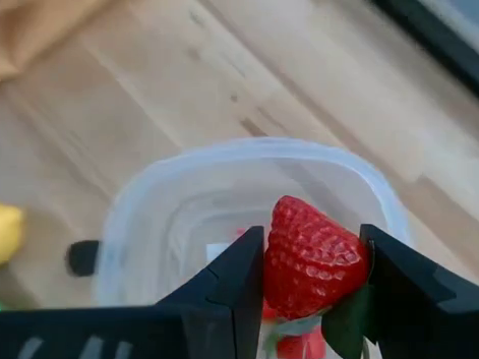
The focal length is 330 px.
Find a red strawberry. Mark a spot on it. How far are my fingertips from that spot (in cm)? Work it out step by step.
Where the fingertips would meet: pixel (315, 241), depth ~ 10.9 cm
Red strawberry: pixel (316, 254), depth ~ 8.7 cm
Ahead = object depth - fingertip depth = 8.7 - 10.9 = -2.2 cm
Right of the fingertips ~ -0.2 cm
Down from the fingertips ~ 0.0 cm
Distance = sqrt(ahead**2 + right**2 + down**2) = sqrt((-2.2)**2 + (-0.2)**2 + 0.0**2) = 2.2 cm
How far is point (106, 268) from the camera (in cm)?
21.8
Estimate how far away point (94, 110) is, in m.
0.24
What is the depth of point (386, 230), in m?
0.23
